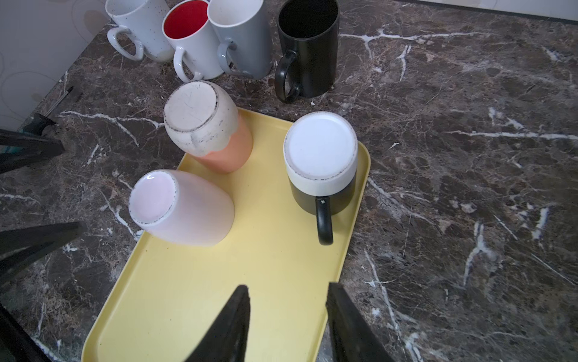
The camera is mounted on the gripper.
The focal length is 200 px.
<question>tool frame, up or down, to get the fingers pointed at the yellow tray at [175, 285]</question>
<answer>Down</answer>
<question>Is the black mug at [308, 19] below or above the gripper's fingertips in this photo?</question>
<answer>Above</answer>
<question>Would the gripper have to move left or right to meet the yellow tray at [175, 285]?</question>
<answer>Left</answer>
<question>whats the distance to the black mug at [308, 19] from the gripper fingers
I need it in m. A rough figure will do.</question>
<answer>Approx. 0.32 meters</answer>
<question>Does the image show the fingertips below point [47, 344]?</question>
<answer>No</answer>
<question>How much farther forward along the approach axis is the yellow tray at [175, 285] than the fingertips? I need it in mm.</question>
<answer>Approx. 120 millimeters</answer>
